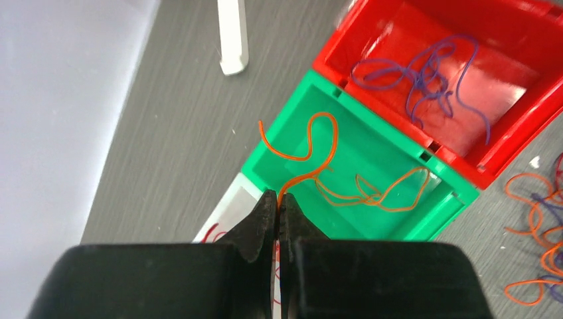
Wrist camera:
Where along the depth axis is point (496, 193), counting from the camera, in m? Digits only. 0.267
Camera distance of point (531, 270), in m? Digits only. 0.259
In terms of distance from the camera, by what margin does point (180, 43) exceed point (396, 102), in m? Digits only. 0.122
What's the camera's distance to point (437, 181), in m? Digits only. 0.283
